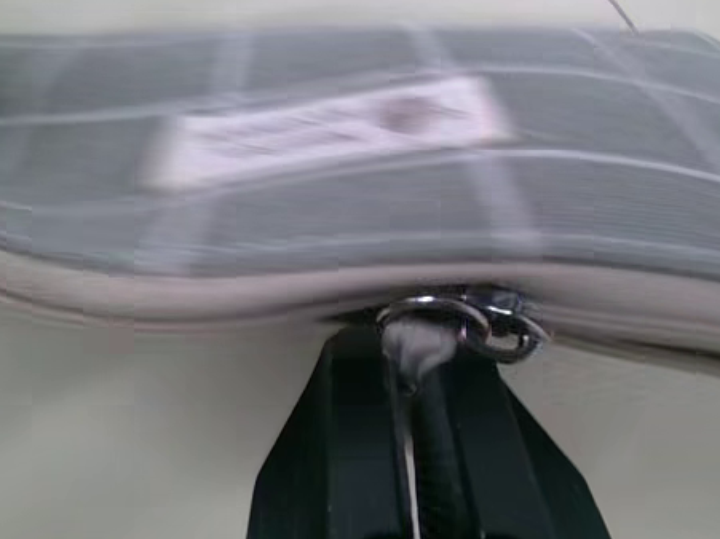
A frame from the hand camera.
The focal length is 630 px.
The camera sees the spot at pixel (334, 241) at a depth of 7.9 centimeters.
As the crow flies, the spot at pixel (82, 279) to the spot at pixel (63, 50) is 9.9 centimeters.
From the viewpoint of this photo, the spot at pixel (264, 150) is 9.9 centimeters away.
The camera sees the spot at pixel (176, 311) at a depth of 7.7 centimeters.
Compared with the spot at pixel (34, 133), the spot at pixel (63, 50) is farther from the lens by 3.3 centimeters.
